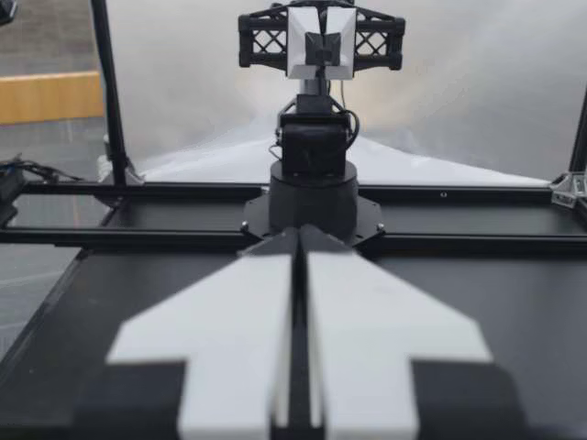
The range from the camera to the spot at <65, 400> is fifty-two centimetres.
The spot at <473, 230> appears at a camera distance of seventy-nine centimetres.
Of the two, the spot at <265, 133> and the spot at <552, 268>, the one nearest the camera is the spot at <552, 268>.
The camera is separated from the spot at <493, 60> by ninety-one centimetres.
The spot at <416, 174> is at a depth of ninety-seven centimetres.
